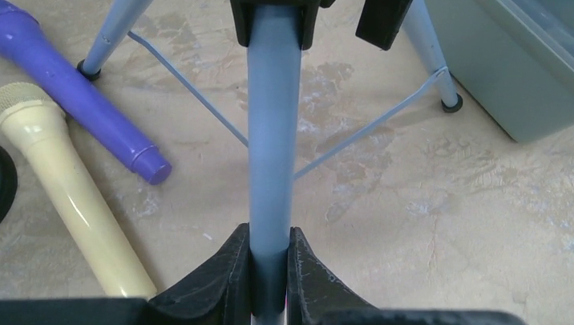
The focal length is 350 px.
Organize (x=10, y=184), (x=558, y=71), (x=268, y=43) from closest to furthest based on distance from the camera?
(x=268, y=43), (x=558, y=71), (x=10, y=184)

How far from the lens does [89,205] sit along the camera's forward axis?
27.2 cm

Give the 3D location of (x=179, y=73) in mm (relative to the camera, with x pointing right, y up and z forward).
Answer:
(-108, 90, 354)

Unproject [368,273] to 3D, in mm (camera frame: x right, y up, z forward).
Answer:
(71, -96, 297)

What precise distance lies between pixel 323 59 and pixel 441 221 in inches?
7.99

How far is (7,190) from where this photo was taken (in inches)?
11.56

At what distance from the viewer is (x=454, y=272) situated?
0.991 feet

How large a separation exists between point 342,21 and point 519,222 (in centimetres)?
27.8

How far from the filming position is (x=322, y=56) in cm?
37.6

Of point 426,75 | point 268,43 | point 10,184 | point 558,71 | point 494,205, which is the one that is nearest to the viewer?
point 268,43

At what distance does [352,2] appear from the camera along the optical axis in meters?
0.407

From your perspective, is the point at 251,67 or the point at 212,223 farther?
the point at 212,223

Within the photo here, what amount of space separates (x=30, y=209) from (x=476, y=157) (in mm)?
418

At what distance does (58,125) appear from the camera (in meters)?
0.291

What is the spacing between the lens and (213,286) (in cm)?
8.1

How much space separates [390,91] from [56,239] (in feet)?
1.129

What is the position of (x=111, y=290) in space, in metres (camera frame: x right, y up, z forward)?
(-0.131, -0.095, 0.255)

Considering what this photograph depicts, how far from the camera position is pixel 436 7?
0.334 m

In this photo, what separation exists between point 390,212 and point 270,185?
0.245 m

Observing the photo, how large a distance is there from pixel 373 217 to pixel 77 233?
24.8 centimetres

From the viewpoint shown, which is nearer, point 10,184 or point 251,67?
point 251,67

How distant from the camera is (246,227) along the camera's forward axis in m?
0.135
